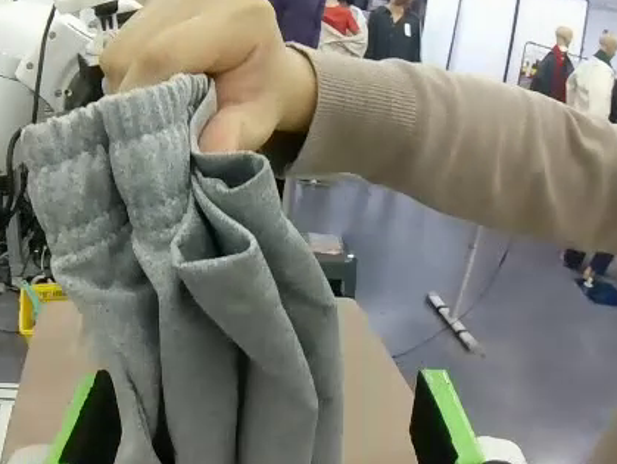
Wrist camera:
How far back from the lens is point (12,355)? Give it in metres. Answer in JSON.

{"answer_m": 1.924}

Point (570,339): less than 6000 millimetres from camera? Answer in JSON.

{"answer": true}

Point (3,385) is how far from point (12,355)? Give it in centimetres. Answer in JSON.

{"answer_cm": 128.5}

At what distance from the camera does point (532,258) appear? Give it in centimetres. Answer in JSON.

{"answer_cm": 344.0}

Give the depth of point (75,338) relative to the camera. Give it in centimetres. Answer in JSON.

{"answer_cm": 79.7}

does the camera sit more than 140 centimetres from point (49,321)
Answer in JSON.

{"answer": false}

